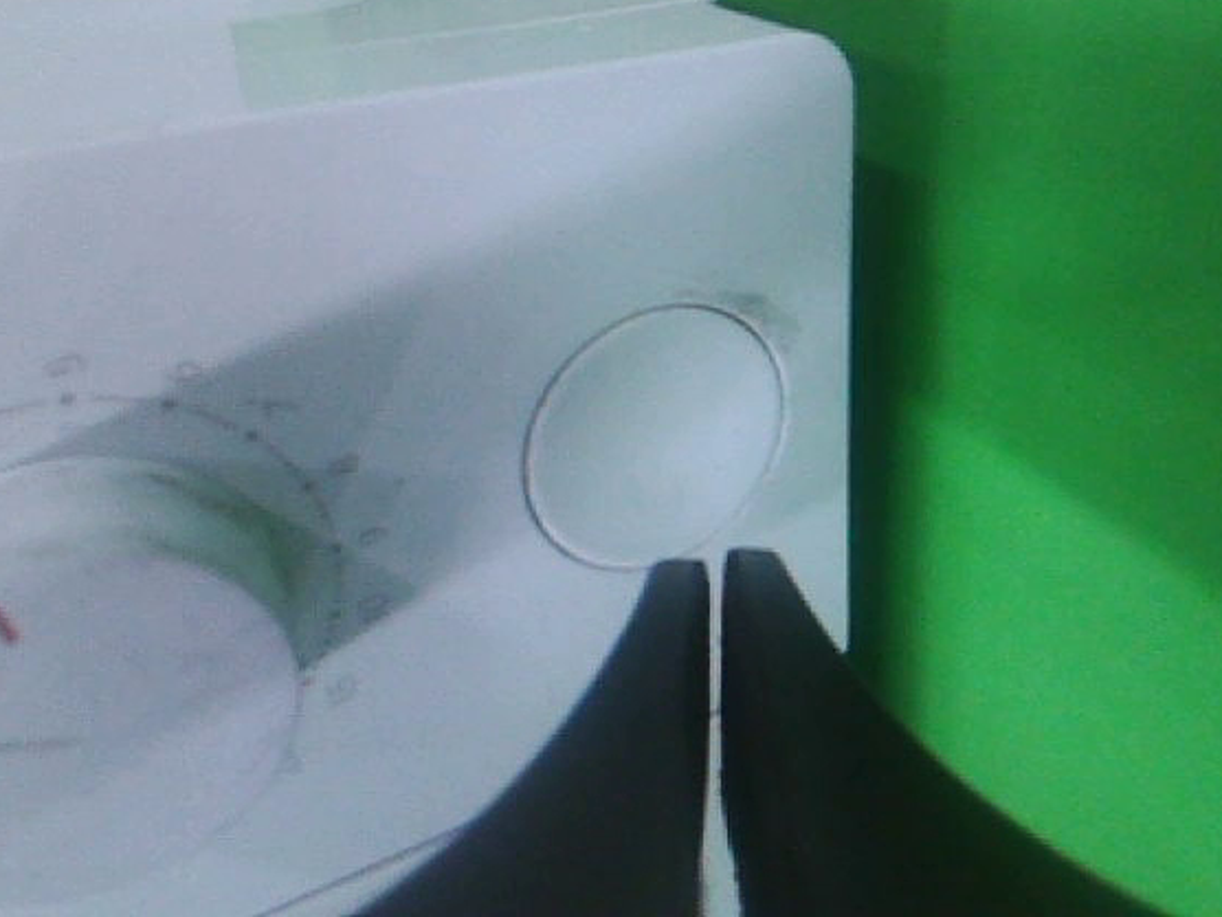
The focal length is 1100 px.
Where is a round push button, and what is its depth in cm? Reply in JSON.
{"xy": [658, 436], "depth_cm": 13.1}
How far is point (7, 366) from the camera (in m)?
0.097
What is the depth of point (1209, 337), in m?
0.107
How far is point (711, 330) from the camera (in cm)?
12.9
